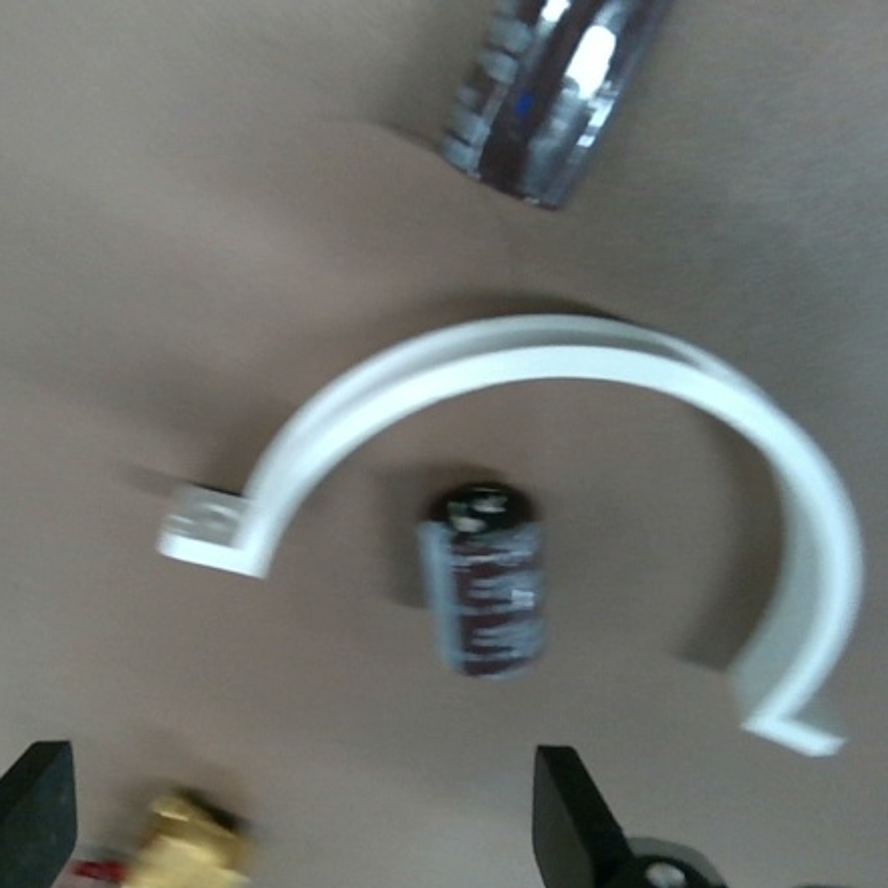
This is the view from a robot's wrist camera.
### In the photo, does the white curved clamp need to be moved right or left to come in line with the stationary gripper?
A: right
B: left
A: right

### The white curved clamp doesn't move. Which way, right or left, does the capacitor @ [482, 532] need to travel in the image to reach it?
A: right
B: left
B: left

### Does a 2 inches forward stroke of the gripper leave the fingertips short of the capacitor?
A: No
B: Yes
A: No

